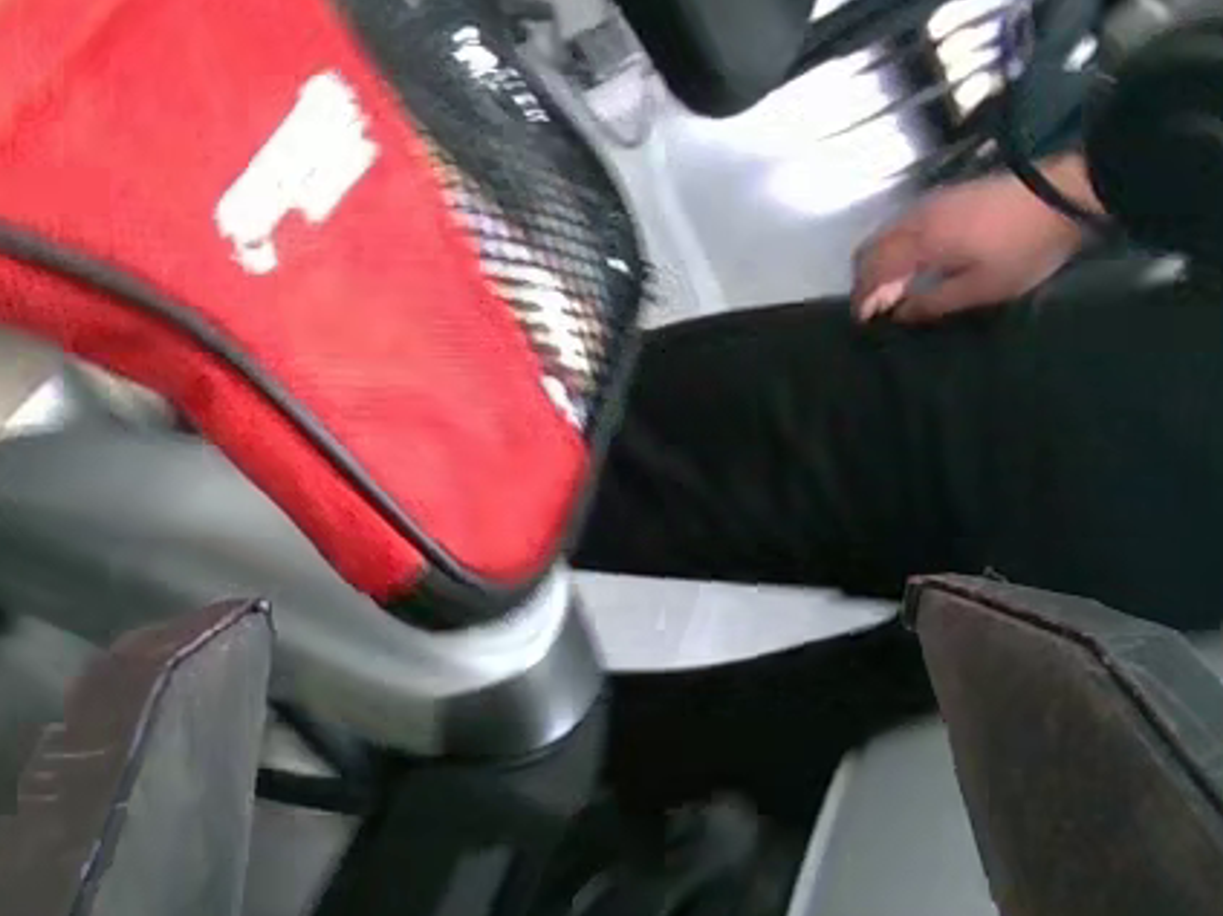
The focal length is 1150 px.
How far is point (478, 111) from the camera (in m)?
0.214
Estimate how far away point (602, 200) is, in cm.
24.0
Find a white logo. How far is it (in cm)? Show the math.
Position in the image: (316, 151)
Endpoints: (260, 149), (337, 205)
Span in the image = sqrt((337 - 260)^2 + (205 - 149)^2) = 95 px
Real span: about 1.5 cm
Depth = focal length * real span / span in the image = 1150 * 1.5 / 95 = 18.2 cm
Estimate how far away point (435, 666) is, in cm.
40.0
